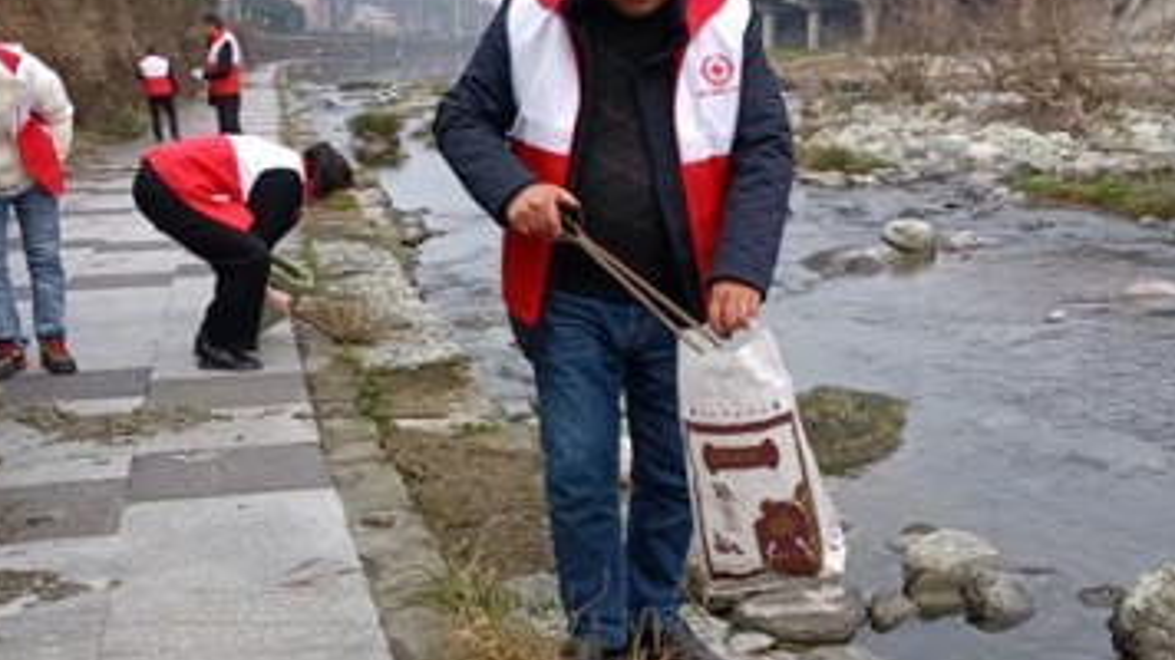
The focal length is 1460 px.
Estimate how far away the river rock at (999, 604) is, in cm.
472.3
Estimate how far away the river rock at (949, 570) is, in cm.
498.0
